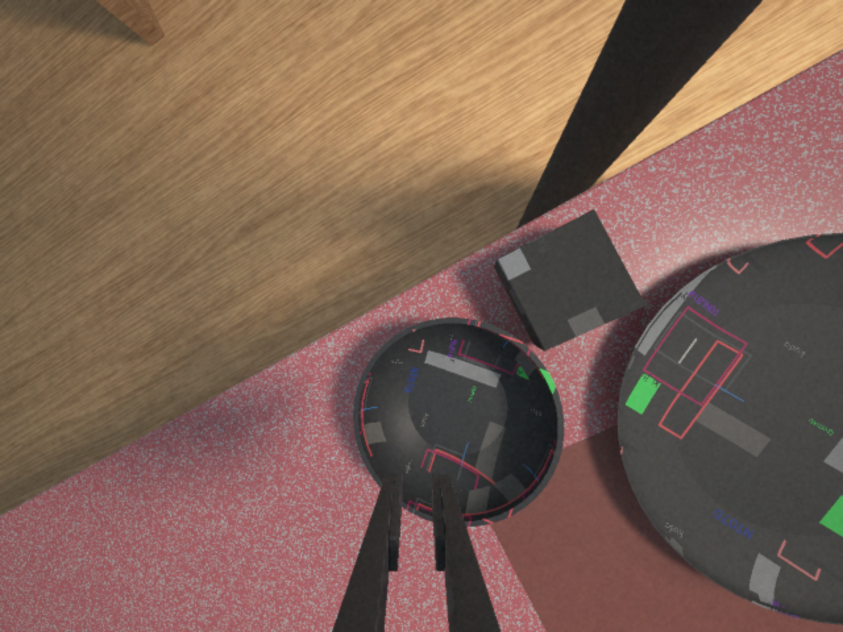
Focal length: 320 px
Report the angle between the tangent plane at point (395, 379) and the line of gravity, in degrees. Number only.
47
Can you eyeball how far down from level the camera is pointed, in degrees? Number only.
80
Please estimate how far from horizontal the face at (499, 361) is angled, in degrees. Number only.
41
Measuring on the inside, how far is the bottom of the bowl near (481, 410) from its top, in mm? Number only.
40
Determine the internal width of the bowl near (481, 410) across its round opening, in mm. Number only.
136
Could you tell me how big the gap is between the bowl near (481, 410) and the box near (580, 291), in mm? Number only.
6
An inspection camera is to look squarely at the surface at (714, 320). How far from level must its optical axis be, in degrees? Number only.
76
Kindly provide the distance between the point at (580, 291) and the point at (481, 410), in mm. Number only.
116
